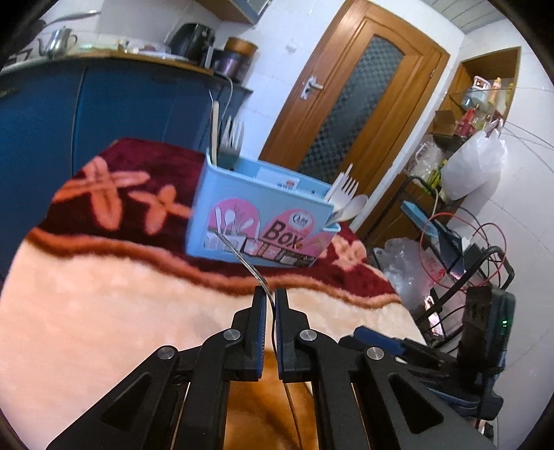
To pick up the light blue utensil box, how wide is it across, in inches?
Close to 4.9 in.
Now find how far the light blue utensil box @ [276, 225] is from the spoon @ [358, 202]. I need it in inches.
Looks like 5.5 in.
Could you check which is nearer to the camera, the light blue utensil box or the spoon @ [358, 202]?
the light blue utensil box
